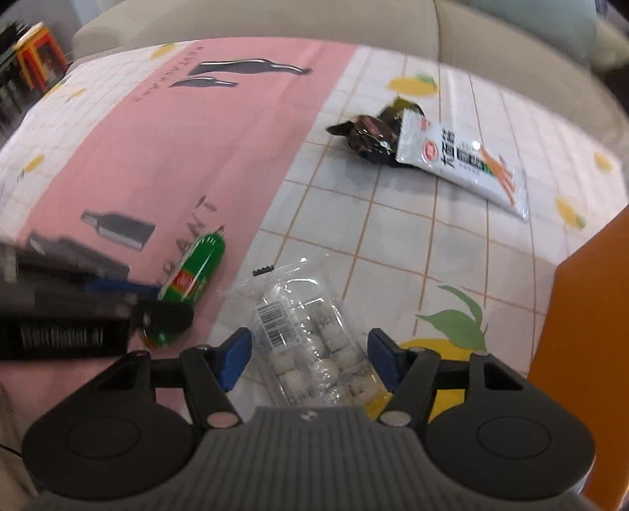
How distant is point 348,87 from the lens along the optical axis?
0.29m

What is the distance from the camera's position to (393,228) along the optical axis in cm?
20.6

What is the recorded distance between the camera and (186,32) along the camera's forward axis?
42.6 centimetres

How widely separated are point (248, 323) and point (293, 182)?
114 millimetres

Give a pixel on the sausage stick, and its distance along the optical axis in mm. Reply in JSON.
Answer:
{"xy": [197, 267], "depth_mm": 171}

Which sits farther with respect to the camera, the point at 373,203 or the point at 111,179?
the point at 111,179

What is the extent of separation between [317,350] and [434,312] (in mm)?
89

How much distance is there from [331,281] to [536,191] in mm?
234

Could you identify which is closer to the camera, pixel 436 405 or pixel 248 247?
pixel 436 405

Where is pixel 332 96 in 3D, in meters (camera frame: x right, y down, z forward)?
(0.023, -0.181, 0.279)

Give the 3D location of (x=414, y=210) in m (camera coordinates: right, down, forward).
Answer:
(0.079, -0.042, 0.212)

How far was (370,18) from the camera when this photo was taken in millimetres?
410

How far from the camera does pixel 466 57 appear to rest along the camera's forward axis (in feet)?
1.21

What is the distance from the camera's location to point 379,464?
1.64 inches

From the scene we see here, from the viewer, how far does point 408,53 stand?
363 mm

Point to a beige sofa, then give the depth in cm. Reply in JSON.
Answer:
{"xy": [274, 23], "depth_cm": 40.4}

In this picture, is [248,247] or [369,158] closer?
[248,247]

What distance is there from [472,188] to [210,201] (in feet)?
0.71

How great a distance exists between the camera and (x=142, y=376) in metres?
0.07
